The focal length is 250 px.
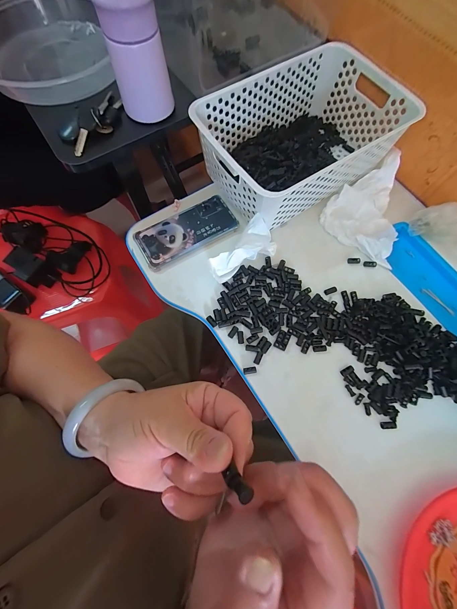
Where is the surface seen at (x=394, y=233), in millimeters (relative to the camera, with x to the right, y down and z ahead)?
(293, -125, 448)

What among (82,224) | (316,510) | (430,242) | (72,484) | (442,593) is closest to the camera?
(316,510)

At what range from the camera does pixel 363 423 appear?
34.9 cm

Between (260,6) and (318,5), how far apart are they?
11.4 cm

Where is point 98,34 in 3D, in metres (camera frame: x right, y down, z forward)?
(-0.232, -0.482, 0.453)

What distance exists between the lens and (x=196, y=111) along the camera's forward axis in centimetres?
37.9

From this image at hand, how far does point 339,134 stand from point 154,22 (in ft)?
1.258

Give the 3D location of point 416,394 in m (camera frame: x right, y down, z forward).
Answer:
(0.265, 0.126, 0.357)

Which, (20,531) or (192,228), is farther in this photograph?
(192,228)

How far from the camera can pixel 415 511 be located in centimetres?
29.9

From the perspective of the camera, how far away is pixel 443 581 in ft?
0.976

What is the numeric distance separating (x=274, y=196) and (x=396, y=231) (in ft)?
0.896

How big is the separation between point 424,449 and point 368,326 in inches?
6.86

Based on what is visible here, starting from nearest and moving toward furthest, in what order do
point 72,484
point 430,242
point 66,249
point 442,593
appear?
point 72,484 < point 442,593 < point 430,242 < point 66,249

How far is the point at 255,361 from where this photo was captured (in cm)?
36.5

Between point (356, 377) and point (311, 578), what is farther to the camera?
point (356, 377)

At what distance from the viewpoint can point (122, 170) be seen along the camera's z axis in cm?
46.5

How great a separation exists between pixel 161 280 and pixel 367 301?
0.325 m

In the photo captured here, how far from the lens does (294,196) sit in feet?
1.198

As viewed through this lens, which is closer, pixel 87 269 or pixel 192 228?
pixel 192 228

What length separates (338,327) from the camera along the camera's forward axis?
14.92 inches

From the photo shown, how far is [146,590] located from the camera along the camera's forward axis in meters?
0.189

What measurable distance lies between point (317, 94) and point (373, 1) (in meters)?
0.131
